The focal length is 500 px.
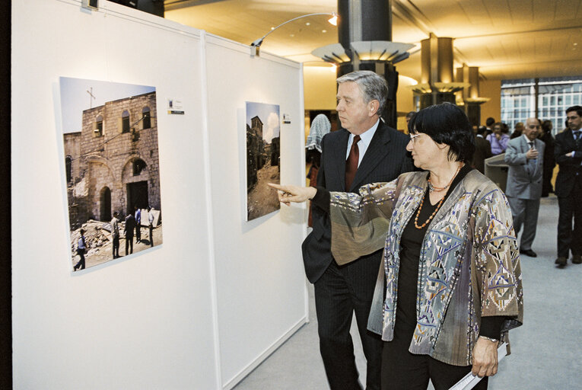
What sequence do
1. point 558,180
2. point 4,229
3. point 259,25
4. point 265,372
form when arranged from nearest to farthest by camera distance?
1. point 4,229
2. point 265,372
3. point 558,180
4. point 259,25

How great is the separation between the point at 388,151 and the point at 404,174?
1.04 feet

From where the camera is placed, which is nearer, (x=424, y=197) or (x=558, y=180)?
(x=424, y=197)

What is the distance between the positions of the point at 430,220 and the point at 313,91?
17.9 meters

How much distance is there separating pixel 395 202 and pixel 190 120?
1243 millimetres

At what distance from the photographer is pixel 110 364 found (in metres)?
2.30

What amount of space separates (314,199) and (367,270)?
0.49 metres

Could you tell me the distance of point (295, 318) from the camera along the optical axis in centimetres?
419

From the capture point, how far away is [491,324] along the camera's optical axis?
5.85ft

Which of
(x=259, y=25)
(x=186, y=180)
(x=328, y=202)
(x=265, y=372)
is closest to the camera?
(x=328, y=202)

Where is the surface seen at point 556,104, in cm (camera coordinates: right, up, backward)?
(1454, 494, -2719)

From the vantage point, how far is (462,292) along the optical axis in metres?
1.84

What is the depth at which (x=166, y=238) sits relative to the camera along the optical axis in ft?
8.54

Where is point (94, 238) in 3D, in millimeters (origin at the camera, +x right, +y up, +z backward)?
(-836, -186, -2113)

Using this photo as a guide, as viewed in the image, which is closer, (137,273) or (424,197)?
(424,197)

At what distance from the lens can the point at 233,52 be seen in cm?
315

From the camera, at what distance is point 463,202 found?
6.03 feet

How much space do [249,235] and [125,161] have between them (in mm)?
1345

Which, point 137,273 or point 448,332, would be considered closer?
point 448,332

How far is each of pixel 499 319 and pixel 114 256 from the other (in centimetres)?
162

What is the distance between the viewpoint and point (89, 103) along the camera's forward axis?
2.04 m

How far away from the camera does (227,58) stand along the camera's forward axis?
3074 millimetres

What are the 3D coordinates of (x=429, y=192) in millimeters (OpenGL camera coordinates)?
(569, 11, -2041)
